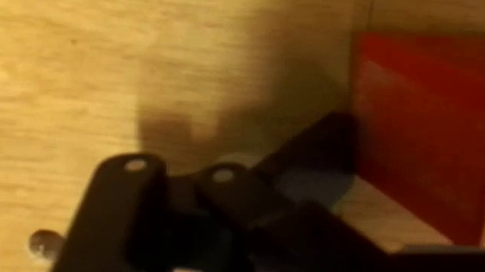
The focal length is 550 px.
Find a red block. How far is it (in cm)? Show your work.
Position in the image: (438, 84)
Edges: (438, 230), (442, 36)
Span in the image = sqrt((442 - 438)**2 + (230 - 36)**2) = 194 px
True span ~ 4.8 cm
Distance = focal length * true span / span in the image = 550 * 4.8 / 194 = 13.6 cm
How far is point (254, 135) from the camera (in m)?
0.150
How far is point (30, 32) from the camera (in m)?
0.137
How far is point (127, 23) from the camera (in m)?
0.138
